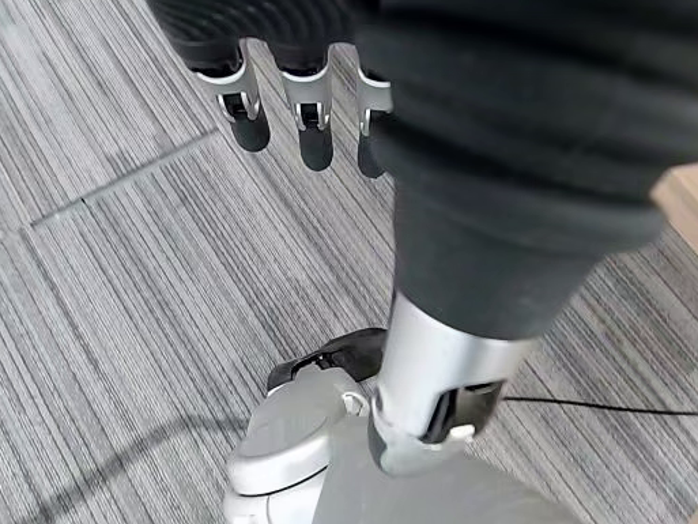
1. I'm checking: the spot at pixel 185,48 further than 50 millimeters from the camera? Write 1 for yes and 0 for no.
1
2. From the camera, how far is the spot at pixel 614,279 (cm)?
about 60 centimeters
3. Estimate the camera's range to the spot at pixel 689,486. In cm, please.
about 53 centimeters
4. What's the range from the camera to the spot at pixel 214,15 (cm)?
about 9 centimeters
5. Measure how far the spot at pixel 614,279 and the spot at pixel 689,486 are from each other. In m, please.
about 0.27 meters
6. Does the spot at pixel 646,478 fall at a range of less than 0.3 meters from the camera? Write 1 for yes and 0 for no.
0
